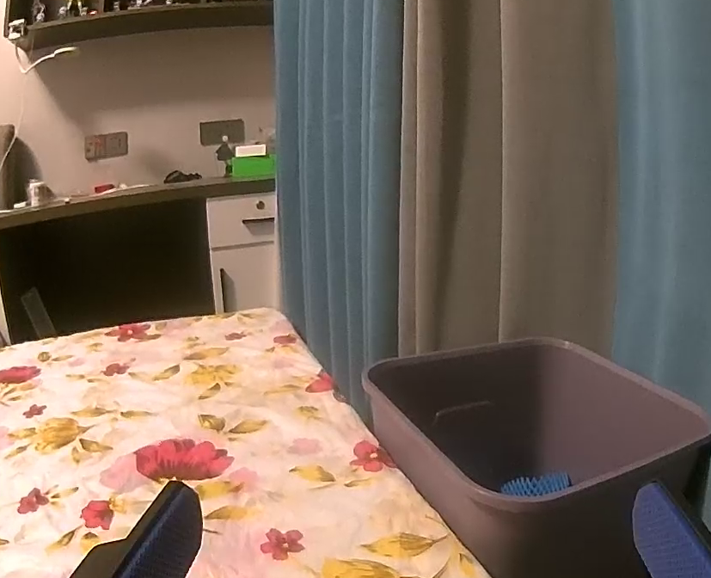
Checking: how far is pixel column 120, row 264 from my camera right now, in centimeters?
The camera is 158.1 cm from pixel column 120, row 264.
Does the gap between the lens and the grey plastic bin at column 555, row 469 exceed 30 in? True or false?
false
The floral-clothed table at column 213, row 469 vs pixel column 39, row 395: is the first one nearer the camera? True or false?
true
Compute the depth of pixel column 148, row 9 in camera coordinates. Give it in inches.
Maybe 59.1 in.
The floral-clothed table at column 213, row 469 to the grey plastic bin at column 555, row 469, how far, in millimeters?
They're about 355 mm apart.
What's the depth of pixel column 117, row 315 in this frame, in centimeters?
Depth: 163.0 cm.
